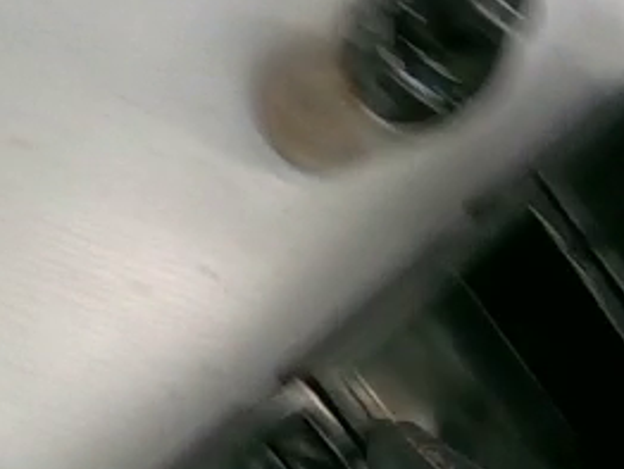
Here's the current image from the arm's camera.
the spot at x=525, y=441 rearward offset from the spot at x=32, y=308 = 6.9 cm
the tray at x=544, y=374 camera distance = 44.8 cm
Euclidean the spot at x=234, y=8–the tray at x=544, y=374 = 21.8 cm
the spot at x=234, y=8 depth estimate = 41.8 cm
